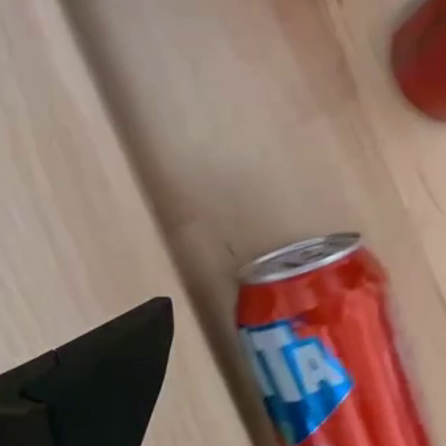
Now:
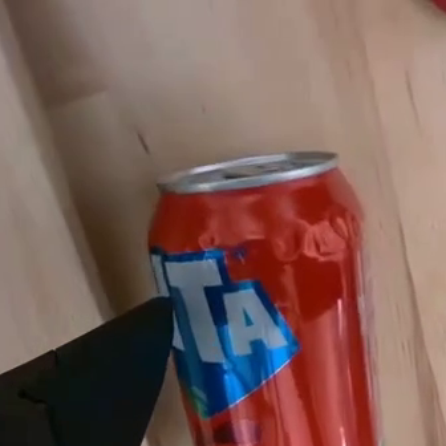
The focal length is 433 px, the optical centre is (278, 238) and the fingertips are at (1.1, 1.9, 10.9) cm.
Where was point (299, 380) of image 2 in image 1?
[358, 405]
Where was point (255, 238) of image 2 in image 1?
[311, 307]
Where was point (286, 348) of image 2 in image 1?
[344, 383]
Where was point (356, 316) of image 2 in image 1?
[395, 354]
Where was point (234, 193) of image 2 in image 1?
[292, 278]
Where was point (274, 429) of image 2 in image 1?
out of view
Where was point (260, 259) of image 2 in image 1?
[316, 321]
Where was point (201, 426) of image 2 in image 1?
out of view
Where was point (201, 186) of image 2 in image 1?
[268, 277]
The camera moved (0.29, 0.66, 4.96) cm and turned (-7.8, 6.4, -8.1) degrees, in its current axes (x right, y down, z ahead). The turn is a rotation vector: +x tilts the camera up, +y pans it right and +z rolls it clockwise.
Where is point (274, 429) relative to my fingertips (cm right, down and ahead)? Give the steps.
Match in image 1: out of view, so can't triangulate
Depth by eye ≈ 10.9 cm
Right of the camera = (x − centre x) × depth / focal length = (274 − 278) × 10.9 / 433 = -0.1 cm
Down from the camera = (y − centre y) × depth / focal length = (429 − 238) × 10.9 / 433 = 4.8 cm
From the fingertips = (right, down, depth) − fingertips = (-0.1, 4.8, 10.9) − (1.1, 1.9, 10.9) = (-1.2, 2.9, 0.0) cm
Between the fingers? no
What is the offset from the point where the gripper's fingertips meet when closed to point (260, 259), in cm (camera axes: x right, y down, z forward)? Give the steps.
Match in image 1: (316, 321)
Lens distortion: small
With the camera's turn undone = (316, 321) rotated by (7.8, -6.4, 8.1) degrees = (260, 262)
Parallax in y = 262 − 259 = 3 px, too small to triangulate
Depth by eye ≈ 10.1 cm
Right of the camera = (x − centre x) × depth / focal length = (260 − 278) × 10.1 / 433 = -0.4 cm
Down from the camera = (y − centre y) × depth / focal length = (259 − 238) × 10.1 / 433 = 0.5 cm
From the fingertips = (right, down, depth) − fingertips = (-0.4, 0.5, 10.1) − (1.1, 1.9, 10.9) = (-1.5, -1.4, -0.8) cm
Between the fingers? maybe
